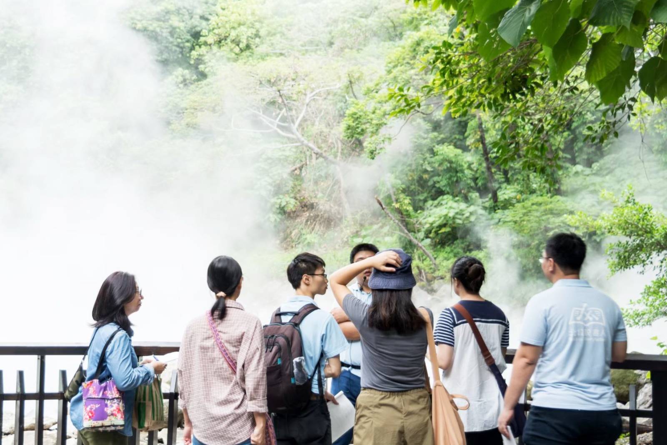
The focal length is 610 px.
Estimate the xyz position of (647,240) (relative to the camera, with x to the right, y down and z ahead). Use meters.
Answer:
(4.36, 0.25, 8.48)

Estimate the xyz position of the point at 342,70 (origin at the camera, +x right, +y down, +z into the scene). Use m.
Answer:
(0.24, -4.02, 16.12)

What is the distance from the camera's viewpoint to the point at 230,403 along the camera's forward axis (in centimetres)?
212

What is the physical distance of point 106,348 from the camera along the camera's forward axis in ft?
7.51

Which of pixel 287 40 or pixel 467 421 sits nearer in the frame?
pixel 467 421

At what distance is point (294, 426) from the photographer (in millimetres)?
2252

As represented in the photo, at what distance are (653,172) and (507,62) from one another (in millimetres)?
10181

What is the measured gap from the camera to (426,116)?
1532cm

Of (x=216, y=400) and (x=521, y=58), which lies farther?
(x=521, y=58)

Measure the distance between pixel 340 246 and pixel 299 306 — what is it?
13226 millimetres

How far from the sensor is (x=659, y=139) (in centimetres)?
1312

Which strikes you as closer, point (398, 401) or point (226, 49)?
point (398, 401)

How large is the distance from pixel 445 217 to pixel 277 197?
4.53 m

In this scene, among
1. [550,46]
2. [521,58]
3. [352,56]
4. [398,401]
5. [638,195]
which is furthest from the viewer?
[352,56]

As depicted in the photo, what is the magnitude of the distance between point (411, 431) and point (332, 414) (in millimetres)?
570

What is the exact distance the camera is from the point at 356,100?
14.8 m

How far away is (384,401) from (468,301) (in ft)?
1.79

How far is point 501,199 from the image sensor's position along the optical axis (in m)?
14.3

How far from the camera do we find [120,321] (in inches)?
92.4

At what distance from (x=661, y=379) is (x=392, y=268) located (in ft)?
4.11

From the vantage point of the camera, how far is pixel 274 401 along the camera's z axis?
7.25 ft

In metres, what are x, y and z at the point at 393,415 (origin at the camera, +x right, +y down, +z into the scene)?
(0.20, 0.64, 2.03)

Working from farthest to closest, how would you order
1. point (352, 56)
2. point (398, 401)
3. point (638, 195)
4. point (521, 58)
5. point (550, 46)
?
point (352, 56)
point (638, 195)
point (521, 58)
point (398, 401)
point (550, 46)
